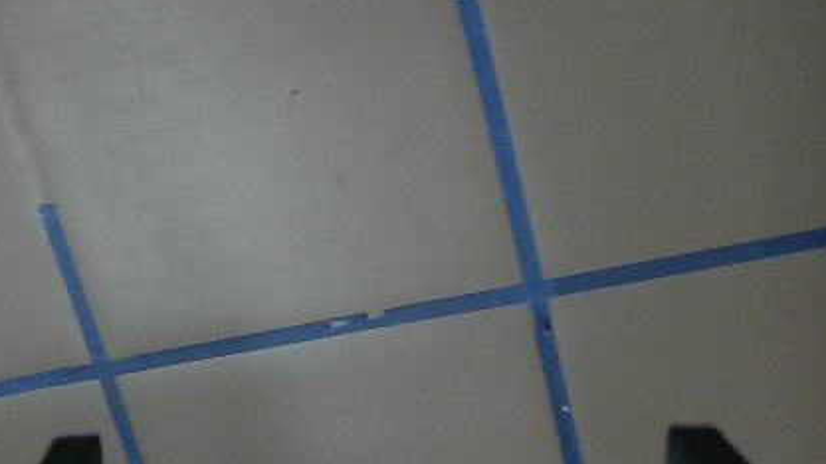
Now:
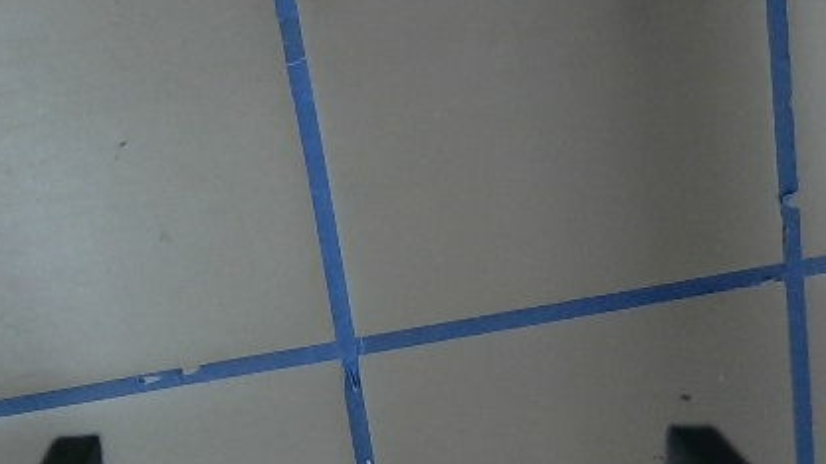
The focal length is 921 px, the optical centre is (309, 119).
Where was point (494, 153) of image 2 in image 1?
[690, 78]
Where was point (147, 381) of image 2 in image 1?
[333, 326]
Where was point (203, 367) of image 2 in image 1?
[387, 312]
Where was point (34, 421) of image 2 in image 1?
[229, 365]
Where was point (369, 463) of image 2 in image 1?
[565, 408]
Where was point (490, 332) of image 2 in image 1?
[694, 271]
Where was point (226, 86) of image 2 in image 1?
[395, 26]
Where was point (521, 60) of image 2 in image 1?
out of view
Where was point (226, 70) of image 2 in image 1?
[394, 9]
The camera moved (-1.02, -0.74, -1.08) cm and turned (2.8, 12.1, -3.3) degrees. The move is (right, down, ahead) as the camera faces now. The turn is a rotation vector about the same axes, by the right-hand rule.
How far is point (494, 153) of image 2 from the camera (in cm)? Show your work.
Match in image 1: (690, 78)
Lens distortion: small
Without the rotation = (690, 78) rotated by (-2.8, -12.1, 3.3) degrees = (478, 140)
Disparity in x = 478 - 494 = -16 px
Pixels from centre = 478 - 309 = 169 px
Depth = (focal length * move right - pixels from centre * move ahead) / disparity = (921 * (-1.02) - 169 * (-1.08)) / (-16) = (-939.42 - (-182.52)) / (-16) = -756.9 / (-16) = 47.3 cm
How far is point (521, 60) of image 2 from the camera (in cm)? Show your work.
Match in image 1: out of view, so can't triangulate
Depth by eye ~ 46.0 cm
